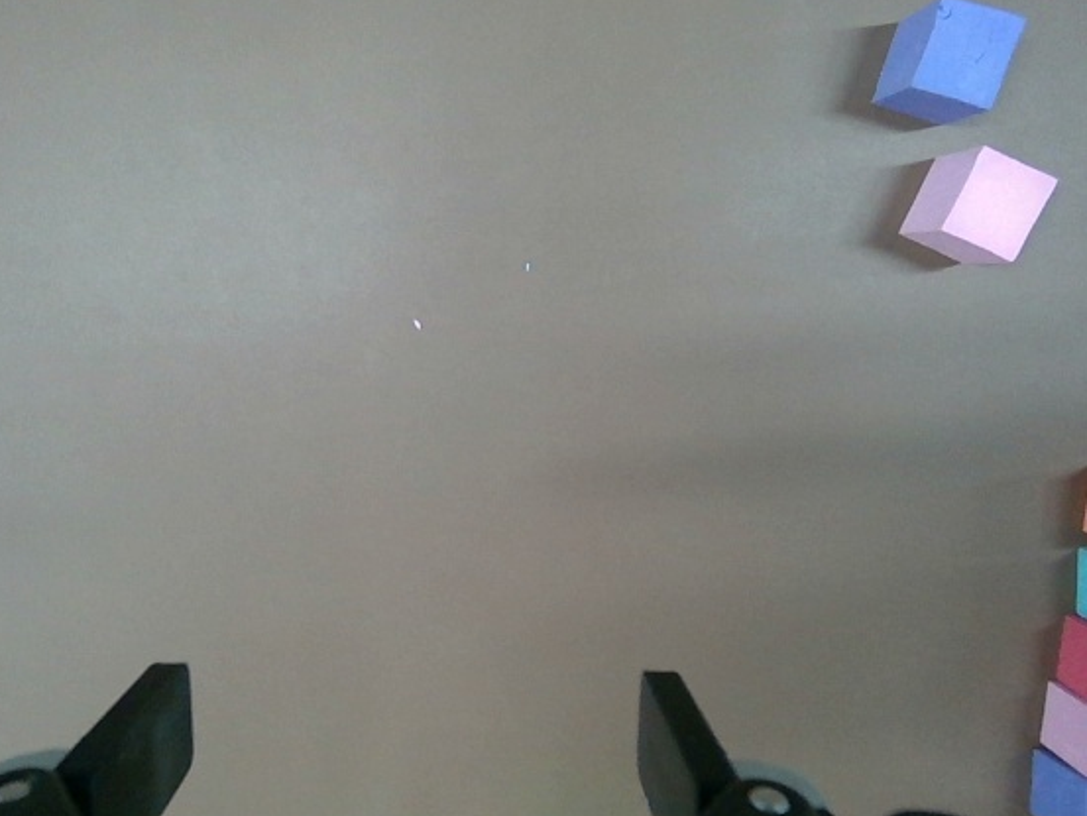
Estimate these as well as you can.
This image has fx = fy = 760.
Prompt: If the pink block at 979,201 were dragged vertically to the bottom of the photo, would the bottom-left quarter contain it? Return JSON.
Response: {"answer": "no"}

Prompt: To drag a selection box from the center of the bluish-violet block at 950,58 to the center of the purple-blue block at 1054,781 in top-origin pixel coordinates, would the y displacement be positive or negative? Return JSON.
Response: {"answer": "positive"}

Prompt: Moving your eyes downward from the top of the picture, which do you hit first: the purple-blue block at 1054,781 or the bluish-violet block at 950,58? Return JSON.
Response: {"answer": "the bluish-violet block"}

